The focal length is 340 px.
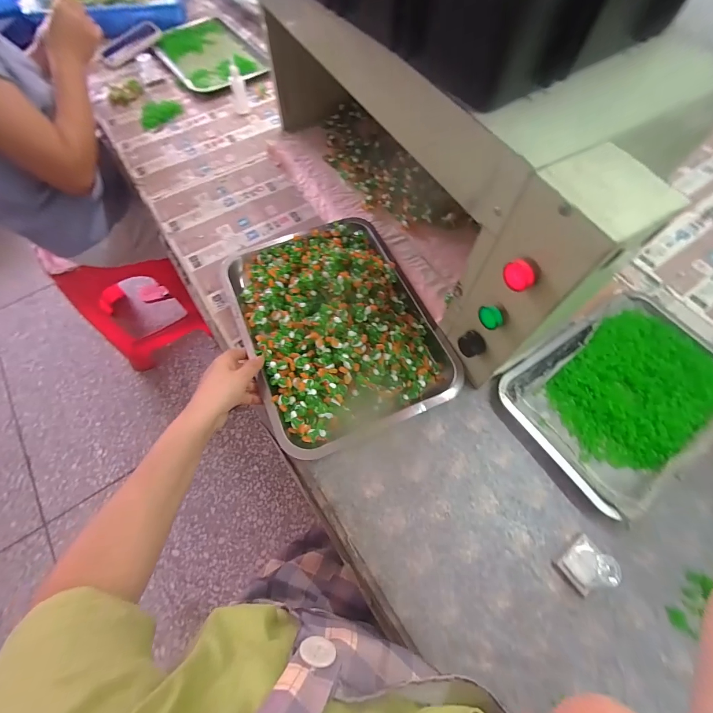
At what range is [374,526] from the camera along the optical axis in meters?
0.405

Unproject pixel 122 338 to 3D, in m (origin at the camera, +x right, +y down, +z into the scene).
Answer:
(-0.773, -0.060, 1.136)

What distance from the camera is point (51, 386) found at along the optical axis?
1292mm

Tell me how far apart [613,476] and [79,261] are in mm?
1193

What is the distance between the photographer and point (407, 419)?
0.449 metres

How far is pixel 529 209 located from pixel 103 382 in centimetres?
148.3

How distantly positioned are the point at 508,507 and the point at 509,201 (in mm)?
343

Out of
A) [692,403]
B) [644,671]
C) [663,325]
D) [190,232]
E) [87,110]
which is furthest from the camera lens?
[87,110]

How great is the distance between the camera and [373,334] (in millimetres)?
457

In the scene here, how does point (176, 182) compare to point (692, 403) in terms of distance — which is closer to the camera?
point (692, 403)

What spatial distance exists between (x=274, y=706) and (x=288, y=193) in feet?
2.236

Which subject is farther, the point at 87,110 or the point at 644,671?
the point at 87,110

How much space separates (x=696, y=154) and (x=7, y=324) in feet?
7.137

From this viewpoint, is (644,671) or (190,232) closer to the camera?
(644,671)

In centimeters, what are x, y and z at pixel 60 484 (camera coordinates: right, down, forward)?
(-98.4, 42.6, 114.0)

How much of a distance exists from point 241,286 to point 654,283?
66.7 centimetres

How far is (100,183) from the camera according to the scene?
0.776 meters

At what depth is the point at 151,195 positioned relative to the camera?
24.91 inches

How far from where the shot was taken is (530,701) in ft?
1.083

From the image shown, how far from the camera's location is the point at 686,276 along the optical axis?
57.0 centimetres

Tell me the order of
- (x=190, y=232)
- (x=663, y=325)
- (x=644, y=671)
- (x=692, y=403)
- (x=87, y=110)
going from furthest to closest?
(x=87, y=110) → (x=190, y=232) → (x=663, y=325) → (x=692, y=403) → (x=644, y=671)

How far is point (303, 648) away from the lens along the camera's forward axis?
22.7 centimetres

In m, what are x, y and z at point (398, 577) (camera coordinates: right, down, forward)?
(0.047, 0.245, 0.381)
